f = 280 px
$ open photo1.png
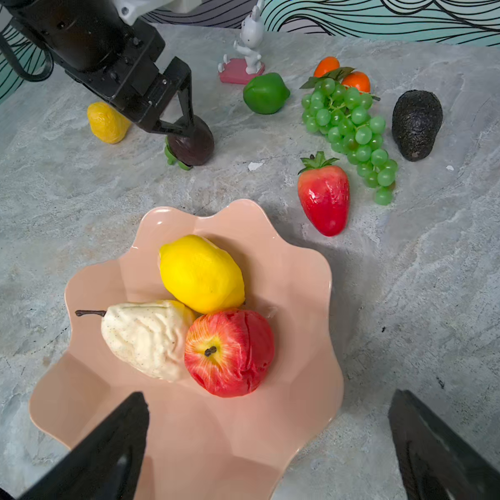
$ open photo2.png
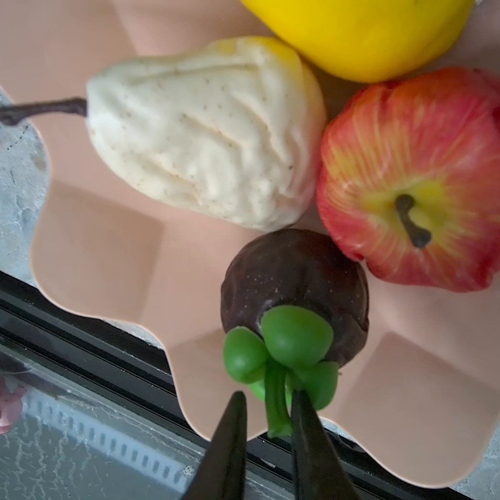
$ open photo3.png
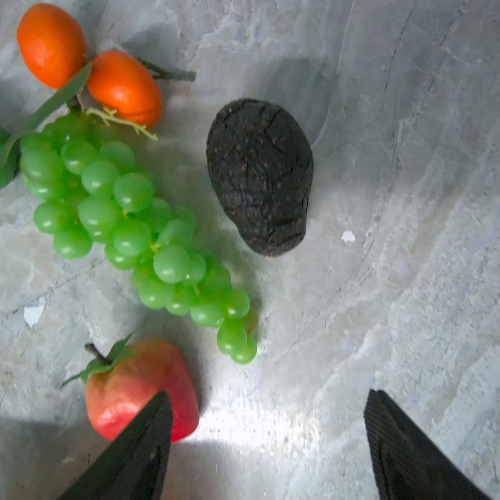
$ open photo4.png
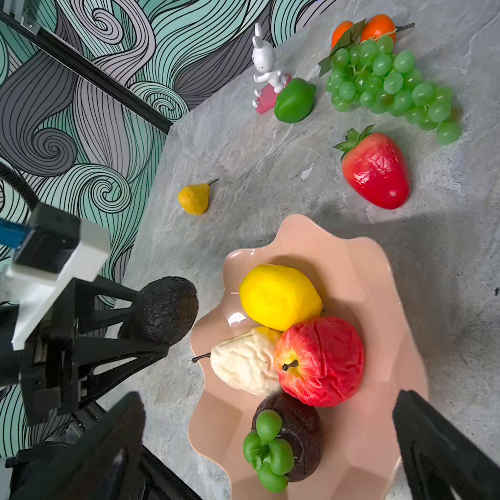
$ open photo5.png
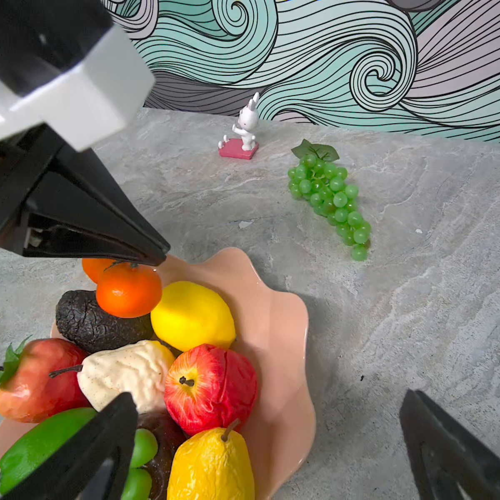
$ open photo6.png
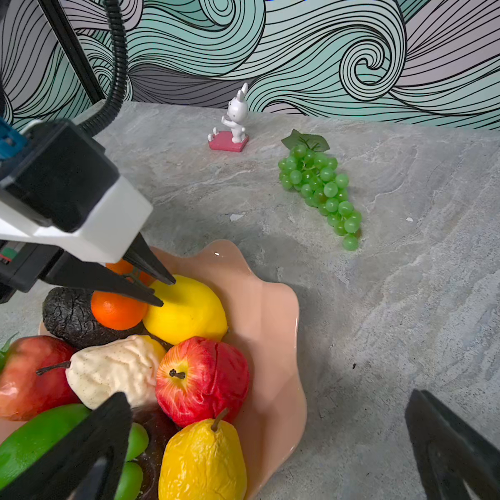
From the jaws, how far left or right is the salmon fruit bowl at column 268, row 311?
right by 3 mm

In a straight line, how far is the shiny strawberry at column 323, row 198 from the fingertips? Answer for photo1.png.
approximately 237 mm

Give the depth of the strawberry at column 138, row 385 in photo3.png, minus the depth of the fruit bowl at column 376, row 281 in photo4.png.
-67 mm

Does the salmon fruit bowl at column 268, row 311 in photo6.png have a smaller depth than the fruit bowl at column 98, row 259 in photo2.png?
no

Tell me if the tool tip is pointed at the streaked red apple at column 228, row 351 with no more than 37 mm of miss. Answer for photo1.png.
no

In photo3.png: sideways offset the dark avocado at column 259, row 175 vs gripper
left by 2 mm

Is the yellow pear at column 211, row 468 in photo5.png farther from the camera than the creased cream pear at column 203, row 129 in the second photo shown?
yes

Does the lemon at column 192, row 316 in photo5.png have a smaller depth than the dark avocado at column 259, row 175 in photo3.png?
no

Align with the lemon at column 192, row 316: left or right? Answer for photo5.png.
left

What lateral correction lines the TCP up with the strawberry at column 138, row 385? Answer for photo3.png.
left by 72 mm

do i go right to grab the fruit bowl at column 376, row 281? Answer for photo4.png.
yes

